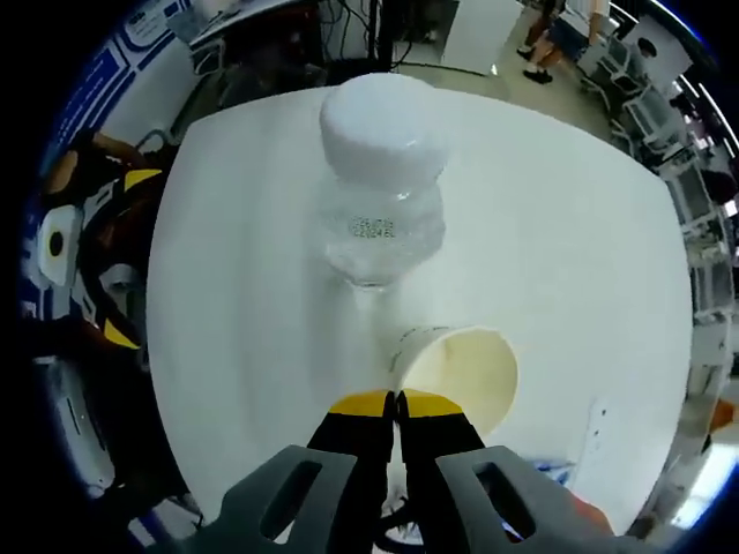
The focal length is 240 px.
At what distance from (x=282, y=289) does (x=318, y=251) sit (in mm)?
50

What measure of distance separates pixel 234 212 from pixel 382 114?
248 millimetres

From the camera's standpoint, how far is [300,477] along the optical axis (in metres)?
0.047

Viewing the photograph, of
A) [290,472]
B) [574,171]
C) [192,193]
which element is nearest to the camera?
[290,472]

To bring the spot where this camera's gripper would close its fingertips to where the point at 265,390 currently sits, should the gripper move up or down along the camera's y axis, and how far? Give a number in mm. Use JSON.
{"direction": "down", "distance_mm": 52}

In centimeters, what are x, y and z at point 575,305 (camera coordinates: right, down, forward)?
(22.6, 3.0, 24.1)

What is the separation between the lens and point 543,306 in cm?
23.6

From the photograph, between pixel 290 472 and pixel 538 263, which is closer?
pixel 290 472

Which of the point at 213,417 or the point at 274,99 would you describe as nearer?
the point at 213,417

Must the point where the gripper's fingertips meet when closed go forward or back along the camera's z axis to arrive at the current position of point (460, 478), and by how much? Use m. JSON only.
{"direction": "back", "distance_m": 0.081}

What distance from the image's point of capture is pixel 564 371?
22.9 cm

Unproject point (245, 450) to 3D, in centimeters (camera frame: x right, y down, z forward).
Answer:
(-16.4, 18.8, 18.4)

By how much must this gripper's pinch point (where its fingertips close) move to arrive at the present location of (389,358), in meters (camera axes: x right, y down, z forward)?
(-0.015, 0.015, 0.088)

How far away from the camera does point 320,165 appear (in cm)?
23.6

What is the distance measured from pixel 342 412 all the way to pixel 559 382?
27.1 centimetres

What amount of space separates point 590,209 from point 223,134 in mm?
542

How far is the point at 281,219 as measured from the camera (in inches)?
8.81

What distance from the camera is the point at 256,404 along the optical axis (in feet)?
0.642

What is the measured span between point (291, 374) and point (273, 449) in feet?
0.316

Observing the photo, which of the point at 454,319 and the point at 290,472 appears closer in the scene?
the point at 290,472

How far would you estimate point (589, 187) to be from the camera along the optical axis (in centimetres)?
27.5

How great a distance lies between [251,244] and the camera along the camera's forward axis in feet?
0.713

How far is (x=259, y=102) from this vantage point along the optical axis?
0.241 metres

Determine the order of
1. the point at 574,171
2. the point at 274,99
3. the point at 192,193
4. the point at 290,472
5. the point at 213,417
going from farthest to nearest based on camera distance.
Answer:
the point at 574,171 → the point at 274,99 → the point at 192,193 → the point at 213,417 → the point at 290,472

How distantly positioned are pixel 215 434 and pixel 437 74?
1997 millimetres

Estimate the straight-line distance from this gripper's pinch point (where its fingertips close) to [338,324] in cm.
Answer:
10.9

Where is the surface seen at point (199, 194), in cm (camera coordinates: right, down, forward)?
(-24.0, -10.8, 21.6)
